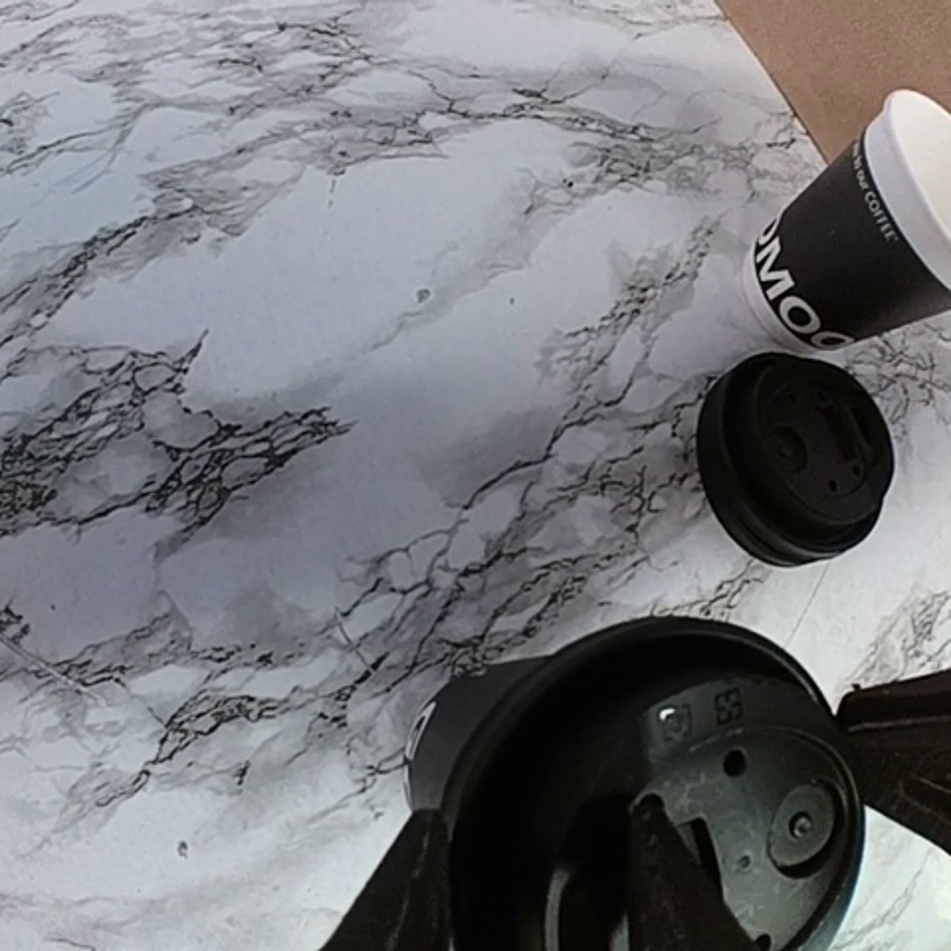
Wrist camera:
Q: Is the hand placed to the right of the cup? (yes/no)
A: No
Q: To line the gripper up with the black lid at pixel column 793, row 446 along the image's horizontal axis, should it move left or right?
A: Right
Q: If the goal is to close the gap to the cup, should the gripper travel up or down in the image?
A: Up
